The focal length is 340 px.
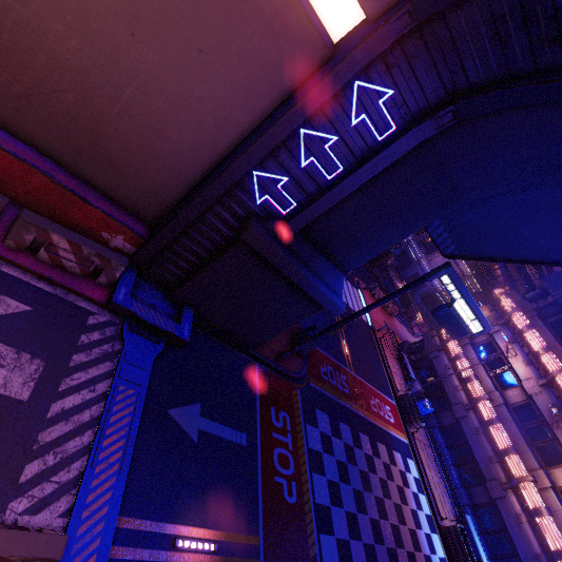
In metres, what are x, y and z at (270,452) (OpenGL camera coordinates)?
(-0.36, -5.63, -10.77)

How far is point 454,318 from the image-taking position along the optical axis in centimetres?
1480

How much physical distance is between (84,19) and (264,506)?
39.8ft

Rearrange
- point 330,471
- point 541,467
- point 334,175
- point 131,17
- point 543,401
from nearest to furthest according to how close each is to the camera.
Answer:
1. point 131,17
2. point 334,175
3. point 330,471
4. point 541,467
5. point 543,401

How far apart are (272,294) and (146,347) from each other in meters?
4.03

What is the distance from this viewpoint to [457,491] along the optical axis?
70.2ft

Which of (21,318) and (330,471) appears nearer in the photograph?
(21,318)

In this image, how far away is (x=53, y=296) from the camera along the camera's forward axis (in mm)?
7800

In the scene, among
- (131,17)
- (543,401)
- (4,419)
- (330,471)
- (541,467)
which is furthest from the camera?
(543,401)

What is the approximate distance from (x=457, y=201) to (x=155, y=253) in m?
8.39

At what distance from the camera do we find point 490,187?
8780 millimetres

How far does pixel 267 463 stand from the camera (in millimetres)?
10407

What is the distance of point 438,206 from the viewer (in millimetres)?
9401

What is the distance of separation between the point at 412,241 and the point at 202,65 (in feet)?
185

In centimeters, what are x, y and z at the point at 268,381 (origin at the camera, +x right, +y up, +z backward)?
(-50, -386, -1274)

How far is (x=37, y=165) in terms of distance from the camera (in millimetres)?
7696

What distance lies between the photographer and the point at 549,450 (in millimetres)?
20394

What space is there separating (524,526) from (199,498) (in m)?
20.8

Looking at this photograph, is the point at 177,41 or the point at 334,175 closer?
the point at 177,41

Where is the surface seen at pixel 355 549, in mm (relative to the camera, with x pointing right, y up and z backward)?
(2632, -9518, -11578)

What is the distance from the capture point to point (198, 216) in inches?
344

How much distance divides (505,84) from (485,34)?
3.13ft
